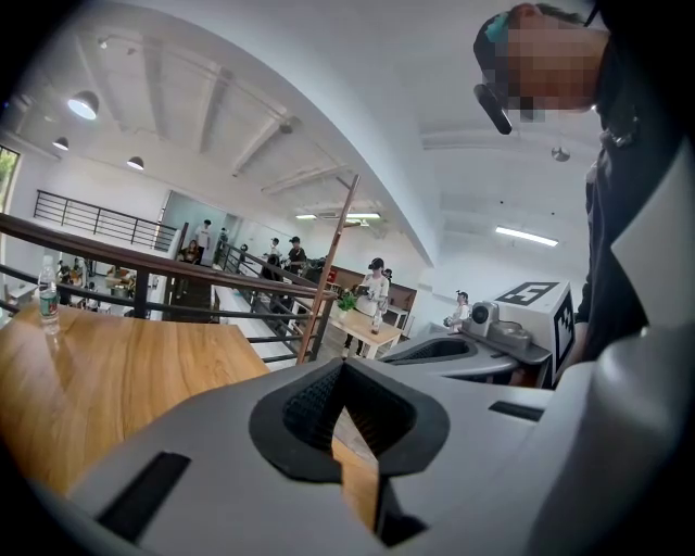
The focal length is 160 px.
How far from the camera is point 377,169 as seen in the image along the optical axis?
1240 millimetres

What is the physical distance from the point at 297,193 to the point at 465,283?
5.24m

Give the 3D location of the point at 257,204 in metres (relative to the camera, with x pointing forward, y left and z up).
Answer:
(4.764, 2.843, 2.426)

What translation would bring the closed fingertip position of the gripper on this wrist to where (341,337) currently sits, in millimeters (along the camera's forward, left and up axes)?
(2937, 66, -1080)

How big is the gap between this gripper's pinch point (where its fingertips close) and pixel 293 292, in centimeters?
100.9

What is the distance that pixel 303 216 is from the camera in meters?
5.14

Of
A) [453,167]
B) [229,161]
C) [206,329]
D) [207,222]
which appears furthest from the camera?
[207,222]

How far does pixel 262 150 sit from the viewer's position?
2.93m

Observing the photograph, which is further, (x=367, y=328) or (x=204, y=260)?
(x=204, y=260)

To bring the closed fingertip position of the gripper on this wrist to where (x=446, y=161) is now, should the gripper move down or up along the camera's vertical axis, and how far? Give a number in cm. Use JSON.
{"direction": "up", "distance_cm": 180.5}

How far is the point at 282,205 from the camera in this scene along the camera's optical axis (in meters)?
5.36

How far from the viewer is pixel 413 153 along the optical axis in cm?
167.6

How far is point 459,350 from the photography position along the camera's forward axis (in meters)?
0.12

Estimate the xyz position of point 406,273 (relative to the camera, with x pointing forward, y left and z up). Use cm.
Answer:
(413.2, -162.5, 13.8)

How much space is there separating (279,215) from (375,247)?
351.4 centimetres

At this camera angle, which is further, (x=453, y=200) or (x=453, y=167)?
(x=453, y=200)

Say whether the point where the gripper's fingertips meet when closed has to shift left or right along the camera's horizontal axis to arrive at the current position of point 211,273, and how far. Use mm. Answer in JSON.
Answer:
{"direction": "left", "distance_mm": 658}

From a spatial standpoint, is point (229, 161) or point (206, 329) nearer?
point (206, 329)

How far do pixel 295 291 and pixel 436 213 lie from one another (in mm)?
3049

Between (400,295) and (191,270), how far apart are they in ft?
13.65

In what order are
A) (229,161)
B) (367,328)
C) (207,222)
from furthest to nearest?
(207,222)
(229,161)
(367,328)

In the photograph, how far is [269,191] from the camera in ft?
14.51

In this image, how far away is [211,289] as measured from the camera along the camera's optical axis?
3.70 metres

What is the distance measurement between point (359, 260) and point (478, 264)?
318.2 cm

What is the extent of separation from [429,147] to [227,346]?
283.5cm

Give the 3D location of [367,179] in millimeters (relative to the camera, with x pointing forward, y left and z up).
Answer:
(1335, -207, 887)

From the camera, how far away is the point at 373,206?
3633 mm
